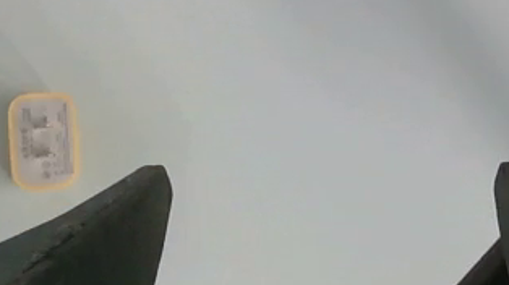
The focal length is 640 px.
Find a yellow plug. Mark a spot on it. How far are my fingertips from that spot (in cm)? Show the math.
Where the fingertips would meet: at (330, 179), depth ≈ 14.9 cm
Yellow plug: at (41, 141), depth ≈ 27.8 cm
Forward = object depth - fingertip depth = 27.8 - 14.9 = 12.9 cm
Right of the fingertips ≈ -12.9 cm
Down from the fingertips ≈ -0.1 cm
Distance = √(forward² + right² + down²) = √(12.9² + (-12.9)² + (-0.1)²) = 18.2 cm
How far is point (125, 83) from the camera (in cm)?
33.2
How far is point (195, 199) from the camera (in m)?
0.345
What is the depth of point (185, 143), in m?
0.345
